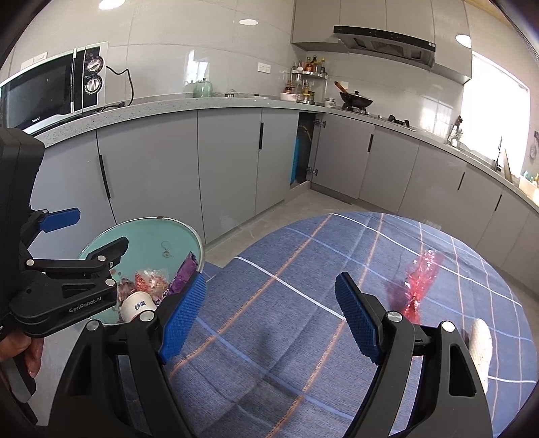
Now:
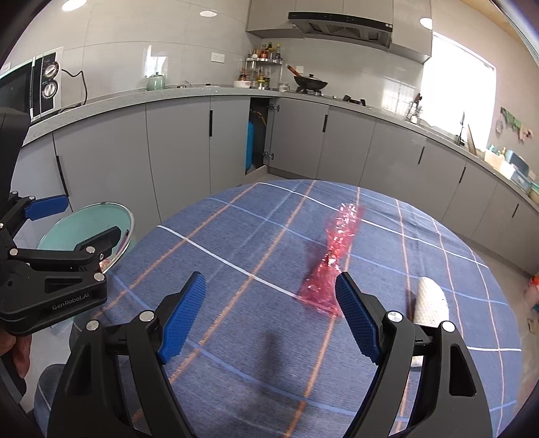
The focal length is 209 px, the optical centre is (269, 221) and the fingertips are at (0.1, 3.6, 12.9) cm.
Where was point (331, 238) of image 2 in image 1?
[414, 283]
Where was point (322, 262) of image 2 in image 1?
[407, 307]
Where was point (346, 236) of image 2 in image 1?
[427, 282]
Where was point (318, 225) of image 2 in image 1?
[392, 265]
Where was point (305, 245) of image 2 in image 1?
[385, 286]
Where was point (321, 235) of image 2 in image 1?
[396, 275]
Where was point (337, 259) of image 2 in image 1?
[418, 303]
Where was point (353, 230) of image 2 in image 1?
[432, 277]
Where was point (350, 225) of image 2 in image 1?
[430, 272]
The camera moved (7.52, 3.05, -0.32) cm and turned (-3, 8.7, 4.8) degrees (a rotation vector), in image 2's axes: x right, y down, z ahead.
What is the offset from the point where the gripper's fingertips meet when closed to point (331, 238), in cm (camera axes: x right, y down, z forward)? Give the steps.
Match in image 1: (414, 283)
Lens distortion: too large to triangulate
Depth by eye ≈ 22.3 cm
Right of the camera ≈ 6.8 cm
Down from the camera ≈ 1.8 cm
Offset = (right, down, depth) − fingertips = (6.8, 1.8, 22.3) − (0.1, 3.6, 12.9) = (6.7, -1.8, 9.4) cm
Between the fingers? no
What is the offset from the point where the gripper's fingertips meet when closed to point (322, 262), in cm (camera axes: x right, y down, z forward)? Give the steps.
Match in image 1: (407, 307)
Lens distortion: too large to triangulate
Depth by eye ≈ 20.3 cm
Right of the camera ≈ 5.3 cm
Down from the camera ≈ 4.2 cm
Offset = (right, down, depth) − fingertips = (5.3, 4.2, 20.3) − (0.1, 3.6, 12.9) = (5.2, 0.6, 7.4) cm
Between the fingers? no
